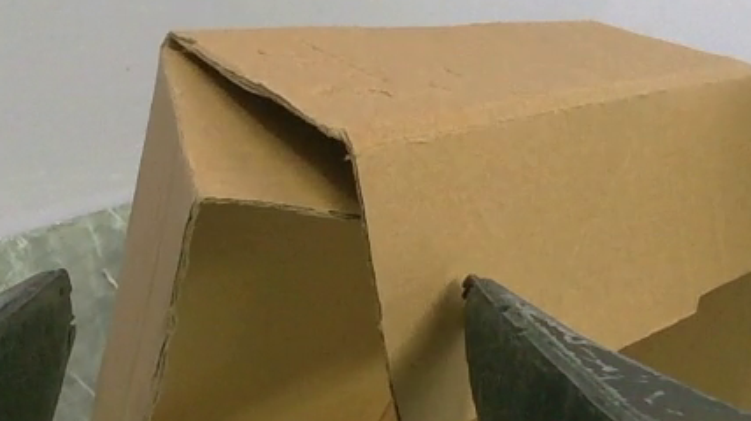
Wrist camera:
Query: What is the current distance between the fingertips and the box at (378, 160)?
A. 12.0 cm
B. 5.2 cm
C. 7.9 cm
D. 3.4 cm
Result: D
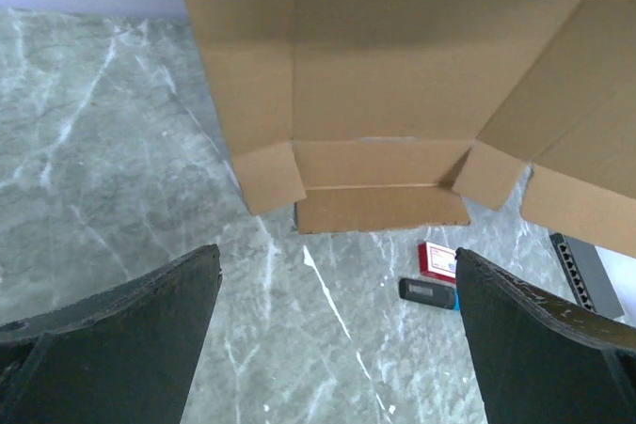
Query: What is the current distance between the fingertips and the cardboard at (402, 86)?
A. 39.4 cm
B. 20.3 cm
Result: B
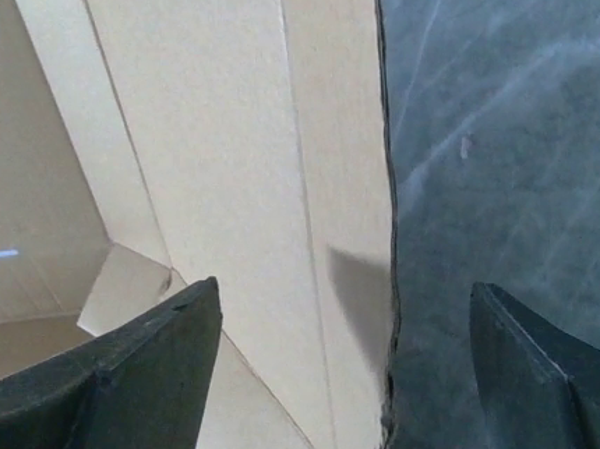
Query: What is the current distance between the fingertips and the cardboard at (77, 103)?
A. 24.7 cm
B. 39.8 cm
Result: A
